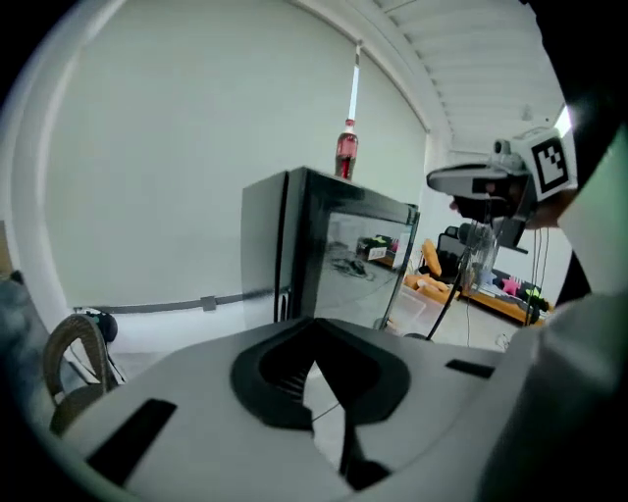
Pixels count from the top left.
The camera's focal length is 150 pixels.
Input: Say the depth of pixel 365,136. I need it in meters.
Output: Roughly 0.910 m.
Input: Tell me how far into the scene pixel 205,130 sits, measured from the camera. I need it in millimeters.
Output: Roughly 424 mm.
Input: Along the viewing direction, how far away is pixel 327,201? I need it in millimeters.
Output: Roughly 164 mm.
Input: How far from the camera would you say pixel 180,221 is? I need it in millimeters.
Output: Roughly 491 mm.
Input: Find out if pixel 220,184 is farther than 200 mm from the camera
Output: Yes.
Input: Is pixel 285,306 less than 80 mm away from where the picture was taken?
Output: No.
